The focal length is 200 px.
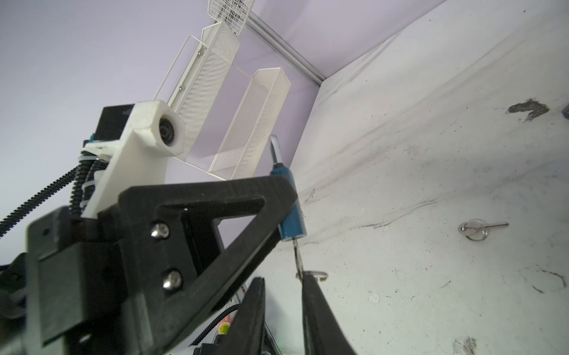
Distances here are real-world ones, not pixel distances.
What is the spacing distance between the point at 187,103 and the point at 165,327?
49.2cm

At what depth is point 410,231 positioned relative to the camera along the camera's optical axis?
27.3 centimetres

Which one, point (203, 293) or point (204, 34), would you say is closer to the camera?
point (203, 293)

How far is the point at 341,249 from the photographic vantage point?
1.174ft

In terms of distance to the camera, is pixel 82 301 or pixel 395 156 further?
pixel 395 156

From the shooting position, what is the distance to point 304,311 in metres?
0.080

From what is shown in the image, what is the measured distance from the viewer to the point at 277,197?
0.321 feet

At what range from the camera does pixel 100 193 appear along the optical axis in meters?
0.109

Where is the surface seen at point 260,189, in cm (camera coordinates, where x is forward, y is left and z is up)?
(9.9, 1.0, -0.8)

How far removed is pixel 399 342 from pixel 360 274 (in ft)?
0.281

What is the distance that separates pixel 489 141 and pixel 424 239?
13.5 centimetres

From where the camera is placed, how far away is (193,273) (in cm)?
9.3

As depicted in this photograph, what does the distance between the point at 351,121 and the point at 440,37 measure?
20.7cm

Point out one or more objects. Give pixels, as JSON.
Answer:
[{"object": "key", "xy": [297, 255]}]

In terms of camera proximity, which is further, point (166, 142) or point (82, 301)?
point (166, 142)

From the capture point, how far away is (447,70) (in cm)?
32.6

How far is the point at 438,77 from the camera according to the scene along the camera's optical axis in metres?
0.335

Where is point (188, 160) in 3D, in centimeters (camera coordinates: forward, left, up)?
(58.0, 26.9, 3.2)
